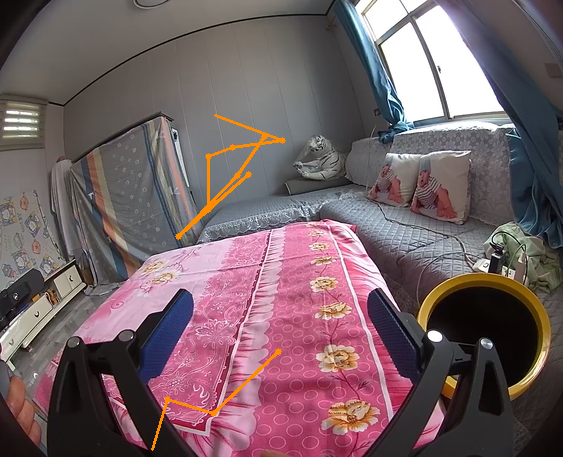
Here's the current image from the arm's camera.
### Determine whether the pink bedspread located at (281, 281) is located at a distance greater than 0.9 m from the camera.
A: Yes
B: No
B

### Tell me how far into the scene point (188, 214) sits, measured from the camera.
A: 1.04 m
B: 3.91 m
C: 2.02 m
C

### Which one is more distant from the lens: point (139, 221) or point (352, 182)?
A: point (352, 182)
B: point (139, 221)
A

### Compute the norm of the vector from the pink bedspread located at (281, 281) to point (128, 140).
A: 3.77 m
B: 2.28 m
B

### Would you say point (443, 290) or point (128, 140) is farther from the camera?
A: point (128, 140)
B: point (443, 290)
A

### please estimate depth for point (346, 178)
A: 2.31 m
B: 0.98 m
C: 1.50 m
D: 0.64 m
A

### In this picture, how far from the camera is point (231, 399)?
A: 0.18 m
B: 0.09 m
A

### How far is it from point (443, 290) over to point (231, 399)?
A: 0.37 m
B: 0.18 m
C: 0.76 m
A

